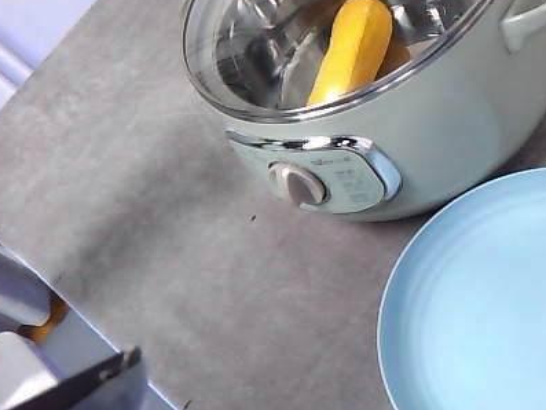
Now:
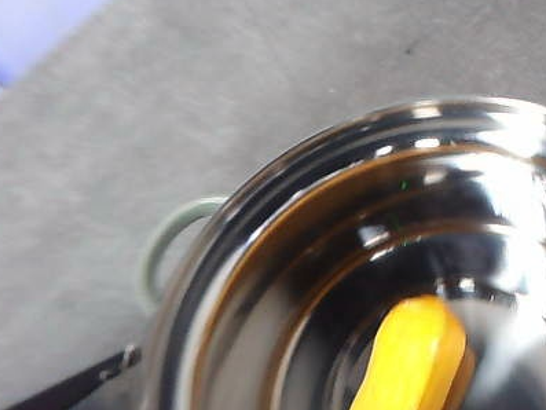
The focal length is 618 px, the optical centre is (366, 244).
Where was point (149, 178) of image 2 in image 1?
hidden
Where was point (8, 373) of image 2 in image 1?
[107, 178]
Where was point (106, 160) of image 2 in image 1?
[152, 44]
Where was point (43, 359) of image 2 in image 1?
[129, 163]
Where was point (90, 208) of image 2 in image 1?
[145, 74]
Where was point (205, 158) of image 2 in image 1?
hidden
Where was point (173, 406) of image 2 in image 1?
[209, 52]
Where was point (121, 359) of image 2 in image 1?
on the gripper
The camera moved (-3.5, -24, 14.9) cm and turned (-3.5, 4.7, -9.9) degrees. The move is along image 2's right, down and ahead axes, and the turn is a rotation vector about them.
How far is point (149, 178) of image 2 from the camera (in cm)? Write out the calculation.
In image 1: hidden, so can't triangulate
Depth ≈ 49.5 cm
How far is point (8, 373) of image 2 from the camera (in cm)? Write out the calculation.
In image 1: (107, 178)
Lens distortion: small
Corrected for the turn = (107, 178) rotated by (3.5, -4.7, 9.9) degrees = (62, 86)
Shift in y = 86 − 373 = -287 px
Pixels from centre = 86 − 244 = -158 px
Depth = (focal length × move down − pixels from centre × move ahead) ÷ shift = (618 × (-24) − (-158) × 14.9) ÷ (-287) = (-14832 − (-2354.2)) ÷ (-287) = -12477.8 ÷ (-287) = 43.5 cm
